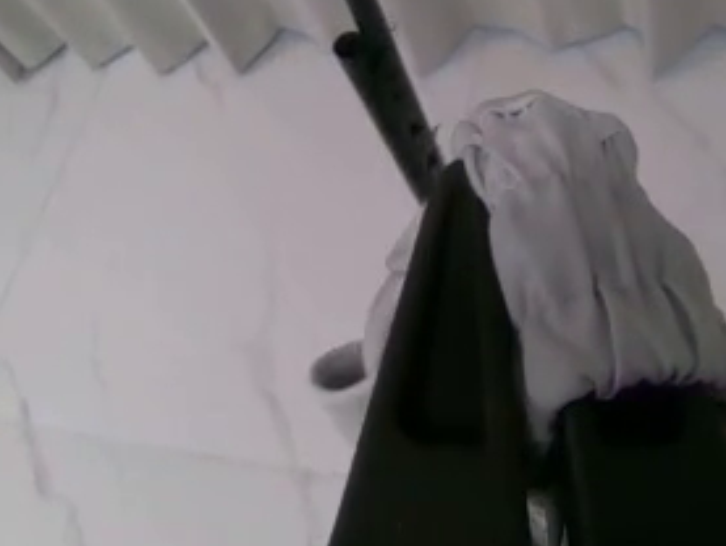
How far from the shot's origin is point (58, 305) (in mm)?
1564

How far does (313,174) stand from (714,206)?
67.1cm

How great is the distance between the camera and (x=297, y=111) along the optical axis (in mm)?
1570

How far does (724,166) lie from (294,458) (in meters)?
0.788

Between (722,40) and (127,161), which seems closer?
(722,40)

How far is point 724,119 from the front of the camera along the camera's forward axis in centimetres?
129.6

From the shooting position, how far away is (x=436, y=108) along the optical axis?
1463mm

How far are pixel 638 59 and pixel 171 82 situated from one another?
2.958 feet

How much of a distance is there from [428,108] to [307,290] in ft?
1.241

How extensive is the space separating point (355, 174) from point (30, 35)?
80.1cm

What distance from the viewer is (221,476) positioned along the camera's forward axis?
4.363 feet

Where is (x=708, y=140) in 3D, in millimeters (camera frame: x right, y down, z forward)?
(547, -208, 1290)

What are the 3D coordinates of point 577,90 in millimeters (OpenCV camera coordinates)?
(358, -301, 1368)

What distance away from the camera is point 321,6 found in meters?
1.491

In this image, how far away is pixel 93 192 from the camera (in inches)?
64.81

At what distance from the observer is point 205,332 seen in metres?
1.441

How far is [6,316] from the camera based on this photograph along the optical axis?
1.593 m

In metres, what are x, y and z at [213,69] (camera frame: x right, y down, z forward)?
(-0.290, -0.401, 1.677)

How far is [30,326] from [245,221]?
428mm

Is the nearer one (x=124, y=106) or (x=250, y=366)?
(x=250, y=366)

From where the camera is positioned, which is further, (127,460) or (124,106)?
(124,106)
